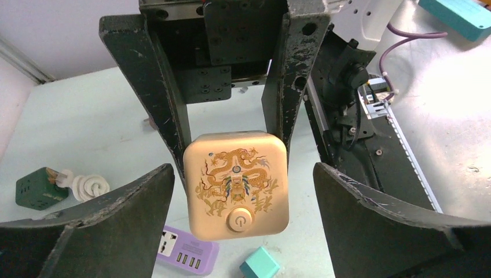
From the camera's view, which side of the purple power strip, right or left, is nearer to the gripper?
Right
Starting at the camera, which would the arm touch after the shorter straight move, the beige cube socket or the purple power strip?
The beige cube socket
